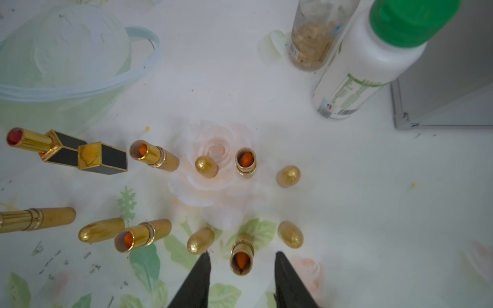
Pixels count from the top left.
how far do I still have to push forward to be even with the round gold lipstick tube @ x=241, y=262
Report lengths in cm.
About 2.0 cm, forward only.
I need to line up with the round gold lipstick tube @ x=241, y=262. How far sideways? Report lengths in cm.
0.1 cm to the left to line up with the round gold lipstick tube @ x=241, y=262.
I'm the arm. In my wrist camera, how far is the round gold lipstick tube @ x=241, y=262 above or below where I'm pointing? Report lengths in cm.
I'd say 3.1 cm down.
